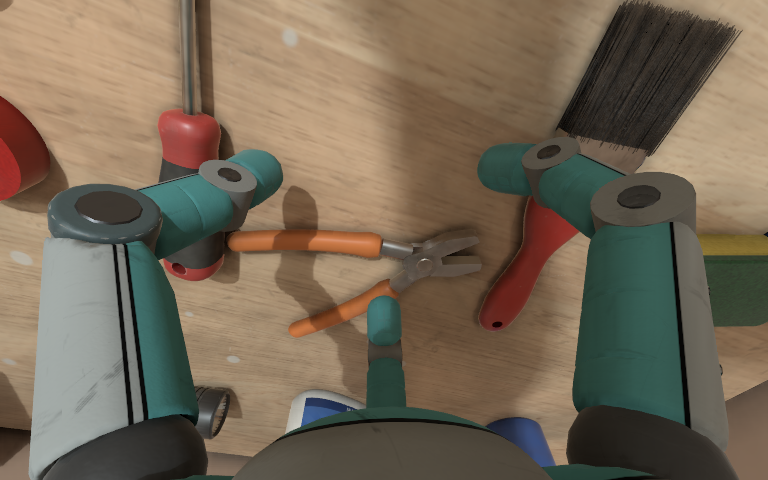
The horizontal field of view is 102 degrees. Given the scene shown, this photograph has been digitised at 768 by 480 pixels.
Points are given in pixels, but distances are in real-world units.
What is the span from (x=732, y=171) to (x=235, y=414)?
1.614ft

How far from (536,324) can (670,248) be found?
234 mm

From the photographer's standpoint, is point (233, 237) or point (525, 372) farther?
point (525, 372)

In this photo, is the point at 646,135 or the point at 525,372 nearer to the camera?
the point at 646,135

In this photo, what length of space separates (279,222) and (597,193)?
17.9 cm

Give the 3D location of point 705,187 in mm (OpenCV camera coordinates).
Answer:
(207, -34, 202)

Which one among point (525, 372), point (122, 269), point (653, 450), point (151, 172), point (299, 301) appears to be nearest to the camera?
point (653, 450)

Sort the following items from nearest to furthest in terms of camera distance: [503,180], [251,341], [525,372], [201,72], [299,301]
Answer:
[503,180], [201,72], [299,301], [251,341], [525,372]

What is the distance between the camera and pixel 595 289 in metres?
0.073

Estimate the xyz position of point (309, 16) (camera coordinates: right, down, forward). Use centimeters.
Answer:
(-3.4, -10.3, 14.5)

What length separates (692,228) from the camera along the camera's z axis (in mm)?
78

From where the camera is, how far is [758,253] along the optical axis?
205 millimetres

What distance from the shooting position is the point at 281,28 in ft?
0.483

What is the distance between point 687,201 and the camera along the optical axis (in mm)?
74

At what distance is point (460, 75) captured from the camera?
0.161m

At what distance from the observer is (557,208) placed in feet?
0.352

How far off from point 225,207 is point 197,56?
0.098 metres

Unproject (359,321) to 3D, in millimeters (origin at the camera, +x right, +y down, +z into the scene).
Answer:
(-21, 71, 272)

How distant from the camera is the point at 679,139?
0.183 m

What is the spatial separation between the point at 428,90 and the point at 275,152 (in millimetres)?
93

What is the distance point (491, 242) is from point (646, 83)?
0.117m

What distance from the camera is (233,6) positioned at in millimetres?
142

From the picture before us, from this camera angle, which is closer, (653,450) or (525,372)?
(653,450)
